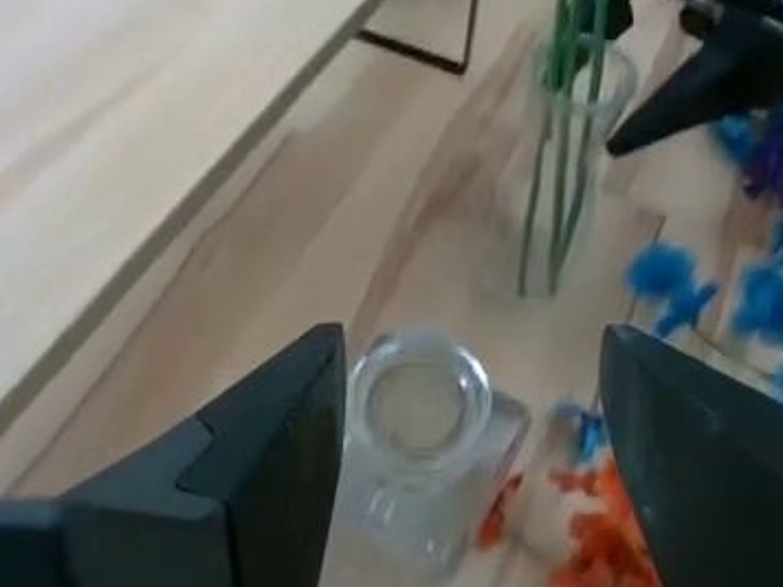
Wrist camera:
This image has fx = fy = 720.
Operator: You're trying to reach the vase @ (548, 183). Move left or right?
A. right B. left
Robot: A.
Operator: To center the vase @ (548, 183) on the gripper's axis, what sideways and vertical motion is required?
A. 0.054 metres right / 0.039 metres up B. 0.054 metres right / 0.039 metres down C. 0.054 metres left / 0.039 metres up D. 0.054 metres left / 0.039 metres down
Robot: B.
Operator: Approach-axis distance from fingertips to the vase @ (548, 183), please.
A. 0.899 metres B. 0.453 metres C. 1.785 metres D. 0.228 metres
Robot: D.
